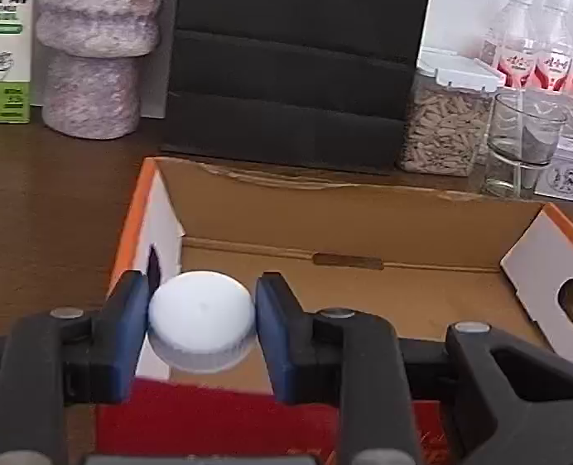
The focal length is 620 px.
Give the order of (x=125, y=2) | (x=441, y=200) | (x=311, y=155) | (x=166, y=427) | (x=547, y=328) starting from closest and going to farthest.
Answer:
(x=166, y=427) → (x=547, y=328) → (x=441, y=200) → (x=125, y=2) → (x=311, y=155)

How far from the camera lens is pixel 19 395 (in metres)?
0.075

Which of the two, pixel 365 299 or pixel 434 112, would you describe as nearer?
pixel 365 299

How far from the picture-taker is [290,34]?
0.600 meters

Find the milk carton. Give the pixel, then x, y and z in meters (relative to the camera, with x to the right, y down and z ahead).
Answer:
(0, 16), at (-0.294, -0.219, 0.561)

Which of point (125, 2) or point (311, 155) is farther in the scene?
point (311, 155)

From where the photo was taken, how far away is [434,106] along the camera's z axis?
2.168ft

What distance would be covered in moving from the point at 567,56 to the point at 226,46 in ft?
1.483

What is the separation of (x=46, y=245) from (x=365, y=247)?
0.814 ft

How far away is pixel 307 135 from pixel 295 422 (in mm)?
441

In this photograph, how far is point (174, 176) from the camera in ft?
1.443

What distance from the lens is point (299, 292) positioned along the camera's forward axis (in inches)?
17.94

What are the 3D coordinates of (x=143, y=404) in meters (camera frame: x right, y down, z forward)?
(-0.054, 0.069, 0.233)

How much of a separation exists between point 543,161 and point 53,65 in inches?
21.61

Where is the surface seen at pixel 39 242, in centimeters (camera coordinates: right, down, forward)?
(-18.7, 1.1, 44.6)

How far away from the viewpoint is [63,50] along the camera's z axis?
0.567 meters

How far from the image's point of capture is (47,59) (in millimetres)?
623

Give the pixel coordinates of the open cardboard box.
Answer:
(363,243)

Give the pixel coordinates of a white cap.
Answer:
[201,319]

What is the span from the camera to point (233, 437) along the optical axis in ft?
0.814
